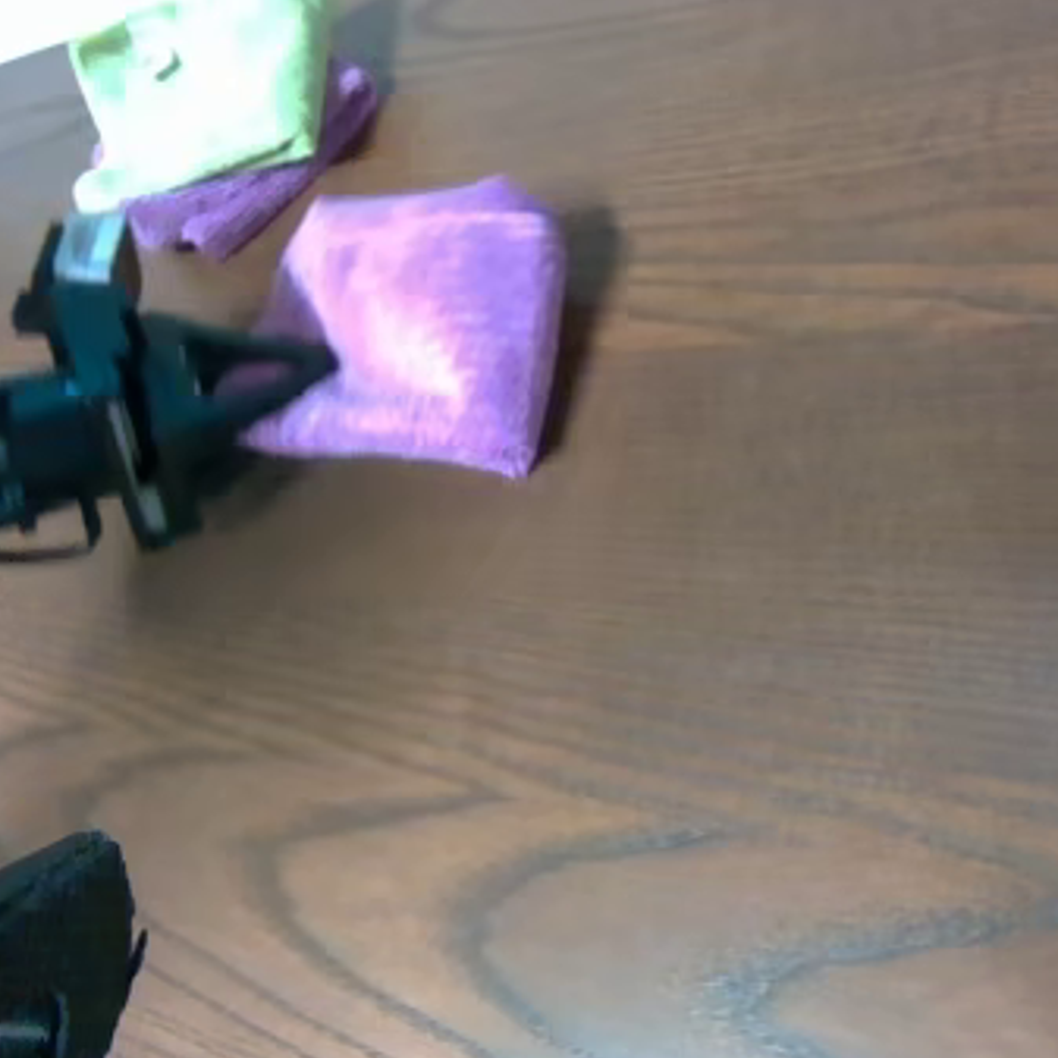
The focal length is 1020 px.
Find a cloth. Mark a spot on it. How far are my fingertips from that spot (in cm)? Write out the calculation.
Where the fingertips would meet: at (616, 927), depth ≈ 9.5 cm
Cloth: at (422, 274), depth ≈ 39.0 cm
Forward = object depth - fingertip depth = 39.0 - 9.5 = 29.5 cm
Right of the fingertips ≈ -7.5 cm
Down from the fingertips ≈ -14.2 cm
Total distance = √(forward² + right² + down²) = √(29.5² + (-7.5)² + (-14.2)²) = 33.6 cm
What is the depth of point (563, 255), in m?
0.402
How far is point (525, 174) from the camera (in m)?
0.480
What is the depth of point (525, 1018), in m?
0.309
